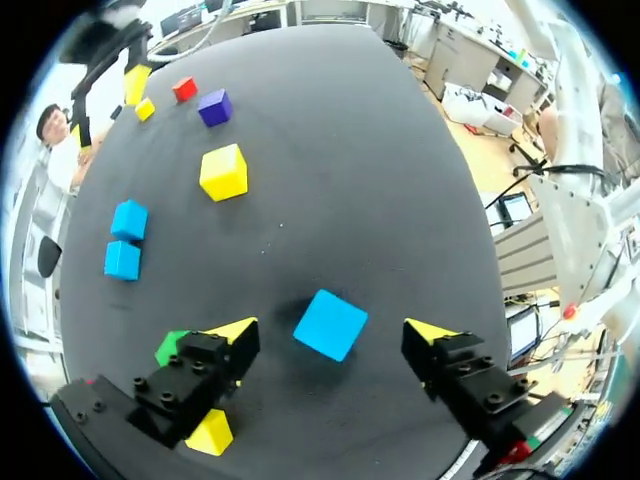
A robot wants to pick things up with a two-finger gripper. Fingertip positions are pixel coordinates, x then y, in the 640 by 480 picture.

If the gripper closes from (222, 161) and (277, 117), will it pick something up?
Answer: No

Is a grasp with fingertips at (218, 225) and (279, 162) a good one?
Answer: No

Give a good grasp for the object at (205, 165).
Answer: [[196, 206], [250, 147]]

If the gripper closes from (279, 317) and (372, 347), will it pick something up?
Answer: Yes

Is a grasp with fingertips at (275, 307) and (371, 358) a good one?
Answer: Yes

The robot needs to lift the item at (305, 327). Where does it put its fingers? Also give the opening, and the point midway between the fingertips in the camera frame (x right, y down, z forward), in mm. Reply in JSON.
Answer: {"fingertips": [[294, 302], [366, 340]], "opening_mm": 52, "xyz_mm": [0, 49, 126]}

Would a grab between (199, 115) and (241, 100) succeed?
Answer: Yes

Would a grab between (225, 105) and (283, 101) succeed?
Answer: No

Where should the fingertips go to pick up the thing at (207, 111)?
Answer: [[198, 120], [238, 106]]

